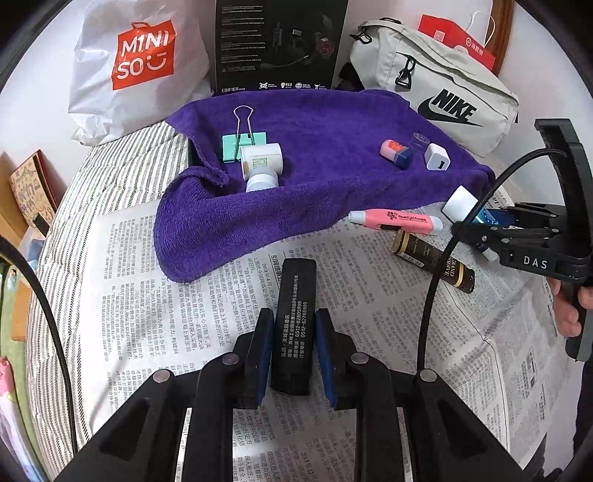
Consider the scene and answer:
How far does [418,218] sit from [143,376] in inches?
8.87

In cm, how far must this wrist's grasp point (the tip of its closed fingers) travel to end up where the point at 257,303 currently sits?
2.2

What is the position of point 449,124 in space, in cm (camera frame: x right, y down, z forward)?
(29.1, -24.7, 29.5)

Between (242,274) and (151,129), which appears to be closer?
(242,274)

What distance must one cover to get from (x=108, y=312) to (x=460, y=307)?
0.828 ft

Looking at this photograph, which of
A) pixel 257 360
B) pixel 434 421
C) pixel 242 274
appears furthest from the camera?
pixel 242 274

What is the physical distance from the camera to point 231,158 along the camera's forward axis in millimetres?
189

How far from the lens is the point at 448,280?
14.5 centimetres

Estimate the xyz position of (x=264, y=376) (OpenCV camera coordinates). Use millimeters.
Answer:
(-11, 48, 82)

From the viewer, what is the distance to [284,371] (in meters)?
0.105

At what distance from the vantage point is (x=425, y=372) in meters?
0.067

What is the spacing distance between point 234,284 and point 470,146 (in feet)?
1.628

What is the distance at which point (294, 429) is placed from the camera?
0.091 metres

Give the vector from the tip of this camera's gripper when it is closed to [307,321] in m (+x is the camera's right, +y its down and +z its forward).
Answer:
(0.008, -0.001, -0.012)

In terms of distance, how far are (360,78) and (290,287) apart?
454 millimetres

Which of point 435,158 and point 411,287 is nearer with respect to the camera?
point 411,287

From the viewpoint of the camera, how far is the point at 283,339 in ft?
0.371

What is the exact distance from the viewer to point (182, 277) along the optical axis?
0.129m

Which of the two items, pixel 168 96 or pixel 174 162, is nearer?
pixel 174 162

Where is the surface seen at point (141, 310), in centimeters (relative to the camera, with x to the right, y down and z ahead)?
(-9.5, 3.3, 11.8)

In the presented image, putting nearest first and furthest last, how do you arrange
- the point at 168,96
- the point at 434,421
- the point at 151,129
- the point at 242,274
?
the point at 434,421 < the point at 242,274 < the point at 168,96 < the point at 151,129

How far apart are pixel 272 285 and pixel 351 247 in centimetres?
6.3

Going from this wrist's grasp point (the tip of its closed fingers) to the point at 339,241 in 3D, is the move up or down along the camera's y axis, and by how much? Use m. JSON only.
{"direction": "up", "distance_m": 0.047}

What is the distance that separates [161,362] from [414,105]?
1.564 ft

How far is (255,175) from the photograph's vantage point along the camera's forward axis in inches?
6.01

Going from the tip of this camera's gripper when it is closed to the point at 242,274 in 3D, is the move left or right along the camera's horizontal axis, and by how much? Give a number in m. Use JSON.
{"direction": "left", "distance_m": 0.032}

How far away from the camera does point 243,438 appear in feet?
0.284
